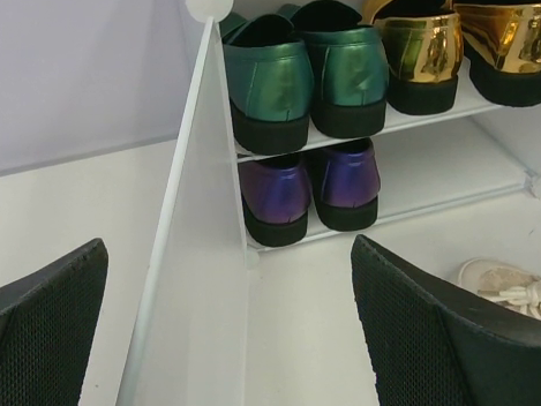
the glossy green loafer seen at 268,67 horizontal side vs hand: right
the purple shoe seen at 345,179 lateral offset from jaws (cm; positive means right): 13
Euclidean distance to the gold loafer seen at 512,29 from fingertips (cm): 44
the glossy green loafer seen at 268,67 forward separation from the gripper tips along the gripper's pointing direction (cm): 26
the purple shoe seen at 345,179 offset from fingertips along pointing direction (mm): 257
